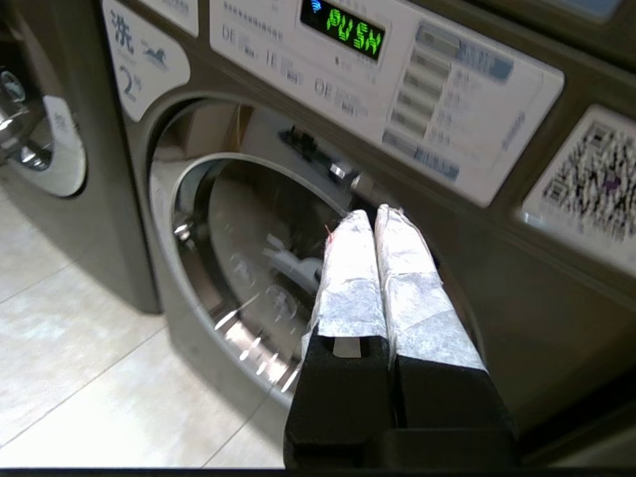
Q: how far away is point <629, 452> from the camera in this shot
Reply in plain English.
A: Looking through the camera, point <629, 452> is about 35.9 centimetres away.
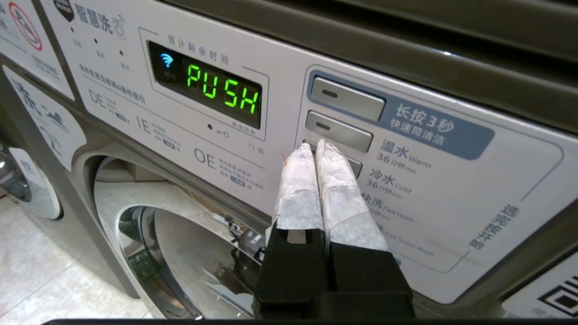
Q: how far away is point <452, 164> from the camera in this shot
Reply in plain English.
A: Looking through the camera, point <452, 164> is about 10.2 centimetres away.
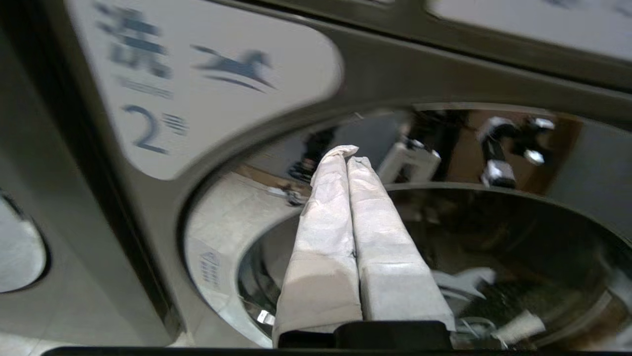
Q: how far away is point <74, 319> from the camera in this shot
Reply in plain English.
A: Looking through the camera, point <74, 319> is about 58.2 centimetres away.
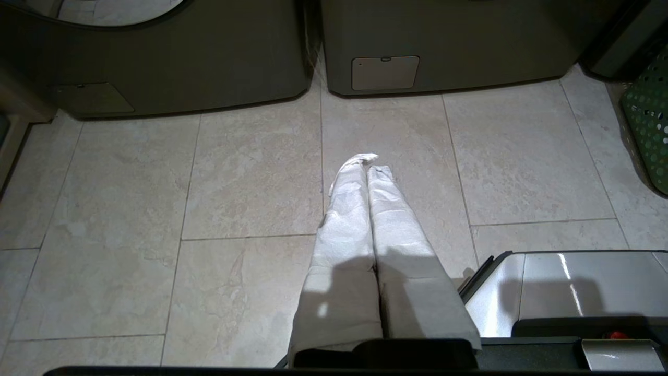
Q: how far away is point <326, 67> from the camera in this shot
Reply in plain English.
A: Looking through the camera, point <326, 67> is about 89.0 centimetres away.
